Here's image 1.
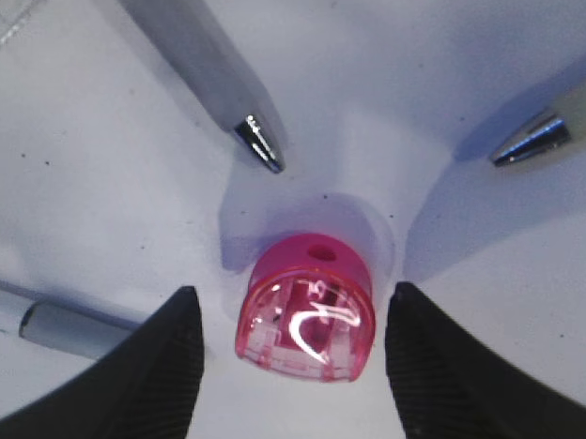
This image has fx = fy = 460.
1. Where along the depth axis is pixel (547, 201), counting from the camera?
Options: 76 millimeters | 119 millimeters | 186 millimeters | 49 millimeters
119 millimeters
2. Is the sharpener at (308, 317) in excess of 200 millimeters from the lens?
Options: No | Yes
No
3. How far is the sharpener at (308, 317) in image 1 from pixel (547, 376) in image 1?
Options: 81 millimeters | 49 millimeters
81 millimeters
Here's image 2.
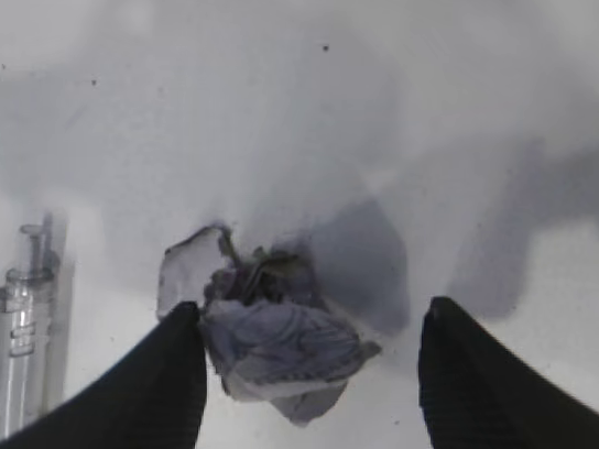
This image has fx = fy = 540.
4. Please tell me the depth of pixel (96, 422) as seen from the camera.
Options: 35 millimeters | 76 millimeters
76 millimeters
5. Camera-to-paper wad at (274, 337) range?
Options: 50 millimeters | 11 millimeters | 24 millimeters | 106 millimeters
106 millimeters
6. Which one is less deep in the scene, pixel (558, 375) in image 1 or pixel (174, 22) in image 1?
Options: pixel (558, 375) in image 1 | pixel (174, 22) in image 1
pixel (174, 22) in image 1
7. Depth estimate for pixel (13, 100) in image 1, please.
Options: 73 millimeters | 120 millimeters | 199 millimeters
120 millimeters
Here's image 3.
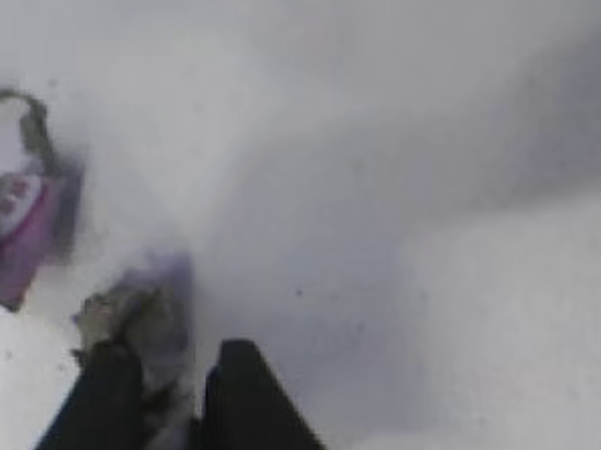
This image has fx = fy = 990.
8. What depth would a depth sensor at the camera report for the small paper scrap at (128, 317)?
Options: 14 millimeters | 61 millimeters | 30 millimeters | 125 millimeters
125 millimeters
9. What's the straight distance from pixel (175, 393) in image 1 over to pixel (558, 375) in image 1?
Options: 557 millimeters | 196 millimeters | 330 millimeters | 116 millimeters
116 millimeters
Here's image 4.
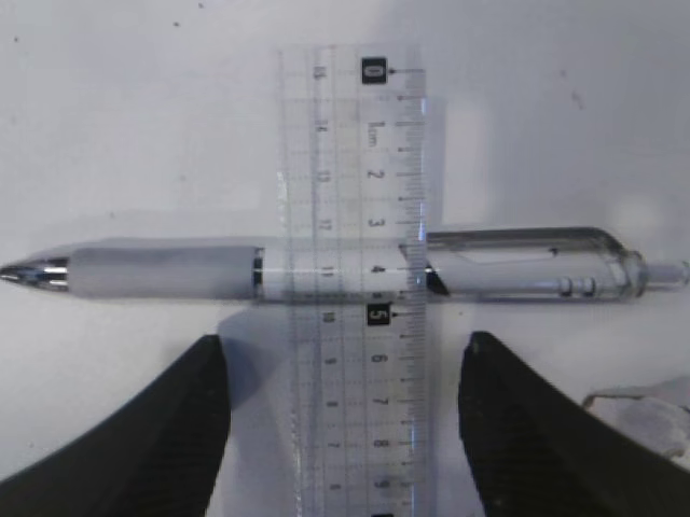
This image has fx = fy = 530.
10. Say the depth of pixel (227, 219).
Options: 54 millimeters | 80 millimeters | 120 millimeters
120 millimeters
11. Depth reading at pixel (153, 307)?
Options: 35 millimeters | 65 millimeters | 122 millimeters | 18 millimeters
122 millimeters
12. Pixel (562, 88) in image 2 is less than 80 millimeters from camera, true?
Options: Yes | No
No
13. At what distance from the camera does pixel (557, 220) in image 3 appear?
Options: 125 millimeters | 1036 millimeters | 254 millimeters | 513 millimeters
125 millimeters
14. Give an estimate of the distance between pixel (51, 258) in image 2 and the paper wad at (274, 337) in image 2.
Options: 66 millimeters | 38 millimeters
66 millimeters
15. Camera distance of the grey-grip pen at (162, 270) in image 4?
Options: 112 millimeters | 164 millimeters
112 millimeters
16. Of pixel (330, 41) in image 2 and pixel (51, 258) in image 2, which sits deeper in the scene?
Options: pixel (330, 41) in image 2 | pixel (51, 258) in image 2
pixel (51, 258) in image 2
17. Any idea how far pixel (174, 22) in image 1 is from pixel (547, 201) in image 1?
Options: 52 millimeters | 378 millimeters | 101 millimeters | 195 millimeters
101 millimeters
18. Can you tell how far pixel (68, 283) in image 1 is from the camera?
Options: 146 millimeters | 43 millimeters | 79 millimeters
146 millimeters
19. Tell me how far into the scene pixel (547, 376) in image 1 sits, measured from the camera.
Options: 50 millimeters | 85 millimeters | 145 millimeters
145 millimeters
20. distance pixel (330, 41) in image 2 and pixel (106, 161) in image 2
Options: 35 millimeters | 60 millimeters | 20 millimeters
60 millimeters
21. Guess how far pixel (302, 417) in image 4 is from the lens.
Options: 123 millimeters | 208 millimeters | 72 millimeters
123 millimeters
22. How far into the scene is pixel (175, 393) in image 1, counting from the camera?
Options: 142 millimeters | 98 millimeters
98 millimeters
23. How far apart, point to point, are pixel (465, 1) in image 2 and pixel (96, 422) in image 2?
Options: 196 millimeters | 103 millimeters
103 millimeters
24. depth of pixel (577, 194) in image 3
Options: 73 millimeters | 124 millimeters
124 millimeters
